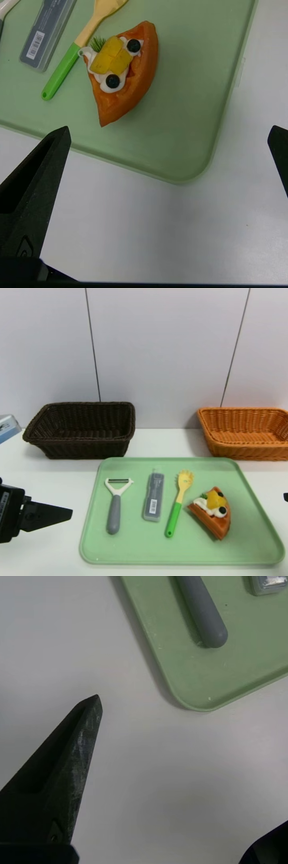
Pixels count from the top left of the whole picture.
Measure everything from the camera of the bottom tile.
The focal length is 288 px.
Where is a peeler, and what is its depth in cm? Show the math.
Location: (199, 600)
Edges: (184, 602), (208, 591)
Span in pixels = √((208 − 184)² + (602 − 591)²) = 26 px
True span ≈ 2.3 cm
Distance = focal length × true span / span in pixels = 288 × 2.3 / 26 = 25.5 cm
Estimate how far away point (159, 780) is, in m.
0.263
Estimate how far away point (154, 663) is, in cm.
26.3
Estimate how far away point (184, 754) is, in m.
0.270
